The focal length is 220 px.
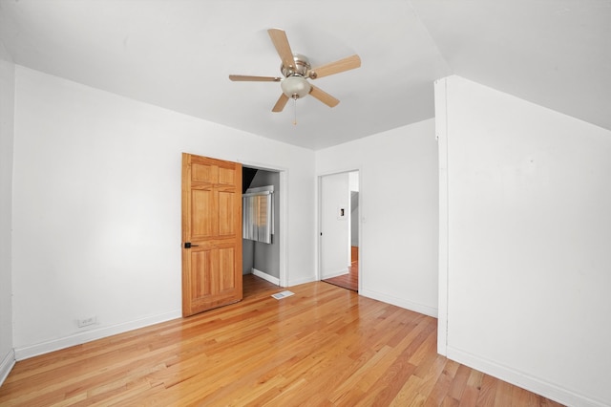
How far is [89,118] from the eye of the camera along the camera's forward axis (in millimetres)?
2318

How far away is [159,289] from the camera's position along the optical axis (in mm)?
2701

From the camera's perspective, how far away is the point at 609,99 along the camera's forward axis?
4.14ft

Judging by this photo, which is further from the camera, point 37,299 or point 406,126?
point 406,126

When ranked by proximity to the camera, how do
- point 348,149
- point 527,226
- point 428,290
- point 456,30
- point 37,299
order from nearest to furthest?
point 456,30 < point 527,226 < point 37,299 < point 428,290 < point 348,149

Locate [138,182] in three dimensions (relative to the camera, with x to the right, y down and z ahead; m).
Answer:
(-1.98, -0.26, 2.59)

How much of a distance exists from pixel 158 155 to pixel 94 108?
71cm

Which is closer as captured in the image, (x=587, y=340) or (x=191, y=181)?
(x=587, y=340)

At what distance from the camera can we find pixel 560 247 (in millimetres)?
1607

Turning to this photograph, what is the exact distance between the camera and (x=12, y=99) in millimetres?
1951

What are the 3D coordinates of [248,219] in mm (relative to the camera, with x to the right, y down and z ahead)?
(-1276, 354, 4898)

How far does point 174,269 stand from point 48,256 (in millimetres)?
1111

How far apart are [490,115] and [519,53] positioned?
1.97 feet

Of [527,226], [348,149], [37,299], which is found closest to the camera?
[527,226]

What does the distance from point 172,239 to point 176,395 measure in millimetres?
1705

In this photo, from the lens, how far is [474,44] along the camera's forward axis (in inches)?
59.7

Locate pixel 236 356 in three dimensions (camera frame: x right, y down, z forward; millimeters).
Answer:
(-655, 1449, 2062)

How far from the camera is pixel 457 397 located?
160 cm

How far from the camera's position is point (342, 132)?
3.51 m

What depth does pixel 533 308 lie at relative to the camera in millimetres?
1690

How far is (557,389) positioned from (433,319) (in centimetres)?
124

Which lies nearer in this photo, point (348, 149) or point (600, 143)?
point (600, 143)

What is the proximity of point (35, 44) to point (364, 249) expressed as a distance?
4184mm
